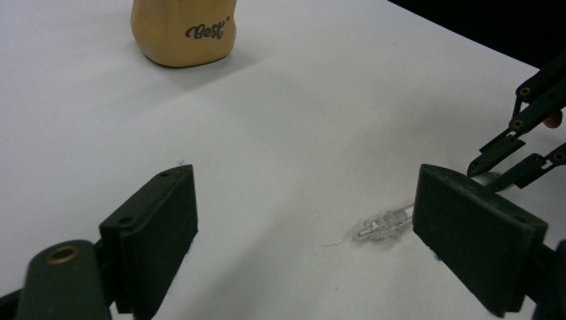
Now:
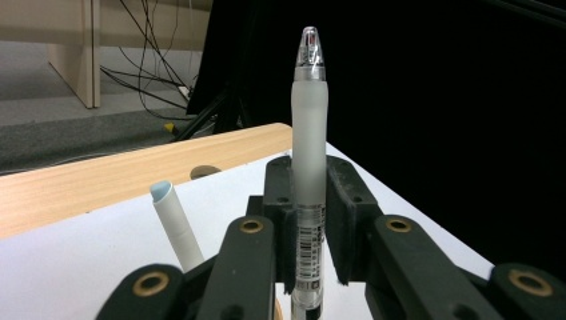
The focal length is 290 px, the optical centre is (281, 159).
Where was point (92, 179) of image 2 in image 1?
out of view
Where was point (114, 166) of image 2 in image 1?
out of view
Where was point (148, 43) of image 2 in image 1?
out of view
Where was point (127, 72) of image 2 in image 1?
out of view
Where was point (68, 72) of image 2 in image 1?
out of view
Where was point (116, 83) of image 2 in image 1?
out of view
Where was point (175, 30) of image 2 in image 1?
out of view
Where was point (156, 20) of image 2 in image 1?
out of view
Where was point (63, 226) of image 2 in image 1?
out of view
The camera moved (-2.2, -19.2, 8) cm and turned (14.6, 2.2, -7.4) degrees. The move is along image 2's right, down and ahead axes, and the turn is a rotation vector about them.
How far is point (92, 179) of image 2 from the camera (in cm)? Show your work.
Same point in image 1: out of view, so can't triangulate
Estimated depth ≈ 32.8 cm
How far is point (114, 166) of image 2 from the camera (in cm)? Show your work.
Same point in image 1: out of view, so can't triangulate
Estimated depth ≈ 35.5 cm
